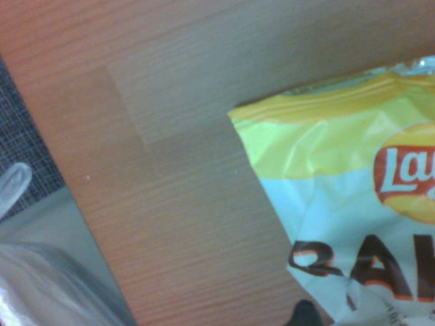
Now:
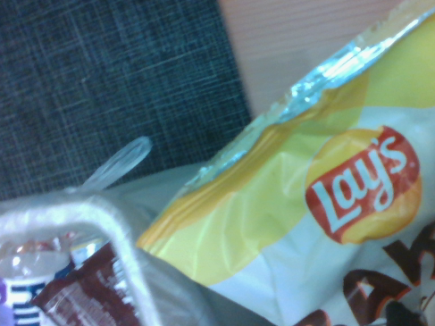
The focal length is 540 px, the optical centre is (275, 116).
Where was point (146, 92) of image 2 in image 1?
hidden
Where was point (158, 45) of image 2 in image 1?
hidden
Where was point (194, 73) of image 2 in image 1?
hidden
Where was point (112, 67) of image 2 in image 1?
hidden
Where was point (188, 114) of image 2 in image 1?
hidden
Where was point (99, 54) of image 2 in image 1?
hidden
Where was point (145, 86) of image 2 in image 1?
hidden
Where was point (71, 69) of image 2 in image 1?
out of view
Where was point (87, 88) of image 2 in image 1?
out of view
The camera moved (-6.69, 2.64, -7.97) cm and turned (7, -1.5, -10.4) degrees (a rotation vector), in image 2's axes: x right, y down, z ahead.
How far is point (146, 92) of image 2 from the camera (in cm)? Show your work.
Match in image 1: hidden, so can't triangulate
Depth by eye ≈ 83.8 cm
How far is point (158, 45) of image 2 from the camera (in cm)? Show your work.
Match in image 1: hidden, so can't triangulate
Depth by eye ≈ 82.4 cm
